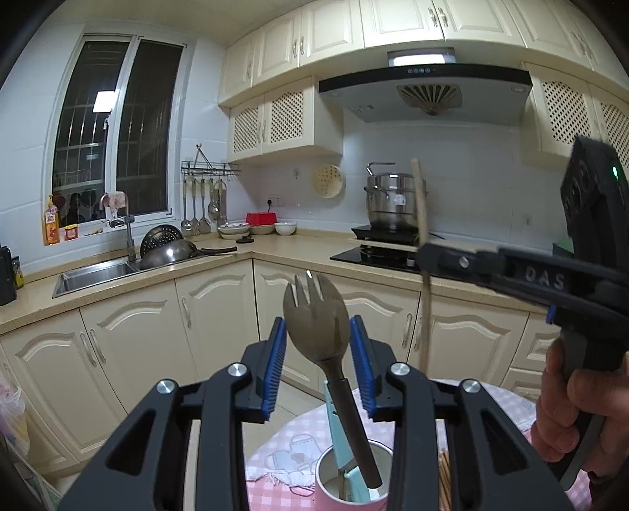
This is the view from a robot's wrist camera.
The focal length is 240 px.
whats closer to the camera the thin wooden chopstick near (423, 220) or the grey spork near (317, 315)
grey spork
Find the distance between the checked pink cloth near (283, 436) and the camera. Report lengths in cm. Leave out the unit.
29.9
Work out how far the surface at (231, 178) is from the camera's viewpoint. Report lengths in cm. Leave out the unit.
163.1
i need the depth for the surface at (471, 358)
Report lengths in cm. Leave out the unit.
68.3
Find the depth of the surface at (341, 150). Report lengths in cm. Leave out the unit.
137.5
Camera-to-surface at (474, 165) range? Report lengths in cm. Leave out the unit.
100.8
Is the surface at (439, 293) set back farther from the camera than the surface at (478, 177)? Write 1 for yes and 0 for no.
0
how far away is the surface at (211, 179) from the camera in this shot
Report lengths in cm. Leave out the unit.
148.8
